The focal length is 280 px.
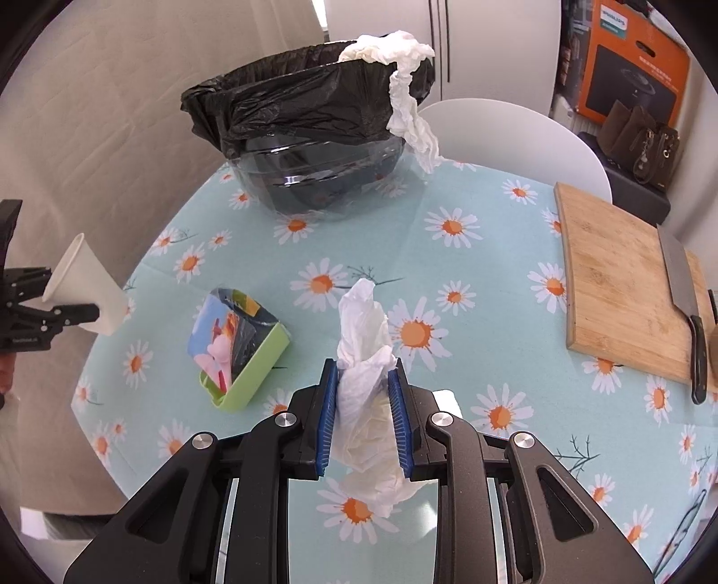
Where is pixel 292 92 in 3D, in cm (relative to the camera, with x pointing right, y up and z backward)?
(-5.0, 15.7, -16.3)

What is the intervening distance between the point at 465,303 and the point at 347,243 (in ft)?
0.459

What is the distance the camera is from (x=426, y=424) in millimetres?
77

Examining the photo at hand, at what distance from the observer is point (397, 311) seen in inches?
9.74

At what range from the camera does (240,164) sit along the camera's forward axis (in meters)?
0.242

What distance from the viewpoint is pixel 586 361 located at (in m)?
0.190

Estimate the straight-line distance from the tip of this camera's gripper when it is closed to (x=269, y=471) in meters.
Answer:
0.078

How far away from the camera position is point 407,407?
0.086 metres

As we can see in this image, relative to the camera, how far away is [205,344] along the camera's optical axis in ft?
0.671

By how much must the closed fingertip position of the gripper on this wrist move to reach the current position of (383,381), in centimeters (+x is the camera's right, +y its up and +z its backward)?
(0.9, 0.2, 1.9)

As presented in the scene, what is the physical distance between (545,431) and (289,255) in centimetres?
31.0

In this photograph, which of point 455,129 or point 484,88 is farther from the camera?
point 484,88

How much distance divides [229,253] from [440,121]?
0.396 m

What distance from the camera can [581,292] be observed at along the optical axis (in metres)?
0.208

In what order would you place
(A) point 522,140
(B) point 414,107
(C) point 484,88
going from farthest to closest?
(C) point 484,88 > (A) point 522,140 > (B) point 414,107

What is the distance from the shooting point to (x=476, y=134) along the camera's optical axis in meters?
0.382

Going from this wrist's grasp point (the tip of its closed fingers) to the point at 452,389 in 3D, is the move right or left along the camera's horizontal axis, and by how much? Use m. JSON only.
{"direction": "right", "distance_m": 0.075}

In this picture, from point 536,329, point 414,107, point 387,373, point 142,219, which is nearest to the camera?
point 387,373

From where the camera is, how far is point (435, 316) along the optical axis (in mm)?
240

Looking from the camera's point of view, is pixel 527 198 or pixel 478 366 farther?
pixel 527 198

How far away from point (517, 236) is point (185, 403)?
40.1 cm

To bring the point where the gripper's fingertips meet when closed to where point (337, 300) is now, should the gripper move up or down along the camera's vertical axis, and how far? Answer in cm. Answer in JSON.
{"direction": "up", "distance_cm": 3.5}

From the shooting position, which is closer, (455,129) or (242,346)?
(242,346)

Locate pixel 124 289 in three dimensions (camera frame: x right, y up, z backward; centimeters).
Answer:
(-37.9, 1.6, -33.0)

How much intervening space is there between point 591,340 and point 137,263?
83.2 cm

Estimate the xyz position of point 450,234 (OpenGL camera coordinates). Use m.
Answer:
(0.101, 0.070, -0.285)

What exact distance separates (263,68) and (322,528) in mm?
531
